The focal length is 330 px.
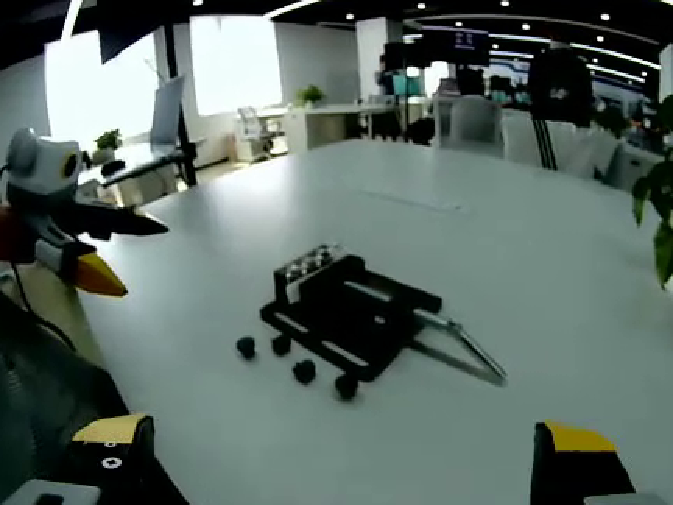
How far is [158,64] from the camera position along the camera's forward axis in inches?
137.71

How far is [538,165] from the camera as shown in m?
0.94

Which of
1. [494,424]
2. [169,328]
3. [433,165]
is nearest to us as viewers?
[494,424]

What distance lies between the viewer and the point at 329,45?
5.25 m

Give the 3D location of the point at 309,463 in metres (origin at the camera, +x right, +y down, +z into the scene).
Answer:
(-0.019, 0.149, 0.200)

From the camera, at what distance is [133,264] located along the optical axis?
485 mm

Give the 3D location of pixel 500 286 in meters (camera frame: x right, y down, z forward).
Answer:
(0.202, 0.040, 0.370)

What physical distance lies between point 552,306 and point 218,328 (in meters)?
0.38

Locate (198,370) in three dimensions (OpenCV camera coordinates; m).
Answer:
(-0.132, 0.112, 0.283)

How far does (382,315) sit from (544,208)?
505mm

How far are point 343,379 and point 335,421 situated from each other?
0.04 meters

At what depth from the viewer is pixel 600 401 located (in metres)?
0.20

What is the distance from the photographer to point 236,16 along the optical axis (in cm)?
400.6

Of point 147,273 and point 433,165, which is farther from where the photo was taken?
point 433,165

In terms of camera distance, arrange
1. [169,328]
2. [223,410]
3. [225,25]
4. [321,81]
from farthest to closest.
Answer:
[321,81], [225,25], [169,328], [223,410]

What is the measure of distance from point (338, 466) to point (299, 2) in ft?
18.30

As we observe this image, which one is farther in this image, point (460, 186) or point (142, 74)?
point (142, 74)

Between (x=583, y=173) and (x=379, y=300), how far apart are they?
986 millimetres

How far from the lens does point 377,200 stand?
2.131 ft

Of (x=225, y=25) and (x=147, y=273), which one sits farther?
(x=225, y=25)

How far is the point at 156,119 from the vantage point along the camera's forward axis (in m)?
1.08

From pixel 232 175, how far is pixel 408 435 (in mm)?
891

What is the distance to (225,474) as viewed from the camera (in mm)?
190
